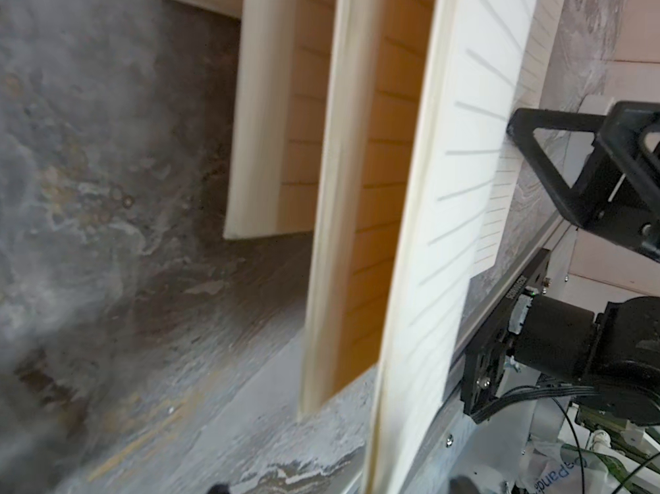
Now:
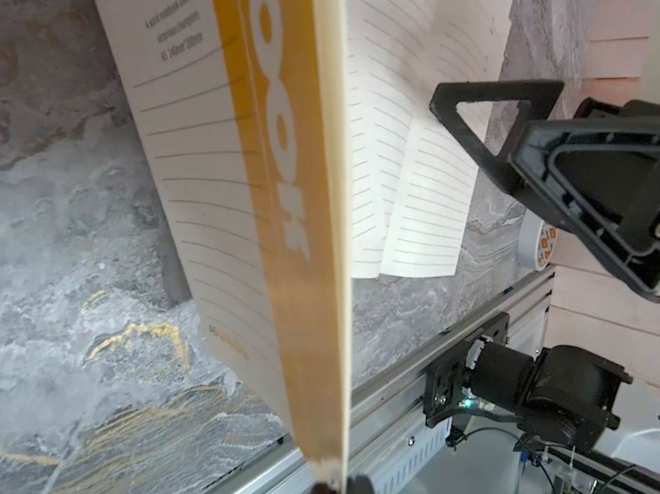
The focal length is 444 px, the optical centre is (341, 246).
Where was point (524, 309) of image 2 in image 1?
[559, 237]
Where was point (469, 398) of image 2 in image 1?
[512, 367]
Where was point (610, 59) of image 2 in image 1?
out of view
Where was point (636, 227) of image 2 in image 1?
moved
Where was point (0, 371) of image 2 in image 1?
out of view
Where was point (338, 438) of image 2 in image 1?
moved
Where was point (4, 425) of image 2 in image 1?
out of view
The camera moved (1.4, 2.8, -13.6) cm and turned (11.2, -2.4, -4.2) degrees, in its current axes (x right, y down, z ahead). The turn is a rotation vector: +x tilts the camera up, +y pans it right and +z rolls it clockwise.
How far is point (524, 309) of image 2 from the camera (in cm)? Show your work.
Same point in image 1: (559, 237)
Lens distortion: small
With the camera's turn undone = (559, 237) rotated by (-11.2, 2.4, 4.2) degrees = (584, 343)
Disparity in x = 584 − 524 = 60 px
Pixels from centre = 584 − 341 = 243 px
Depth = (focal length × move right − pixels from centre × move ahead) / disparity = (444 × 1.4 − 243 × (-13.6)) / 60 = (621.6 − (-3304.8)) / 60 = 3926.4 / 60 = 65.4 cm
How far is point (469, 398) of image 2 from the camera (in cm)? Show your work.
Same point in image 1: (512, 367)
Lens distortion: small, but non-square pixels can throw off triangulation
Depth ≈ 51.8 cm
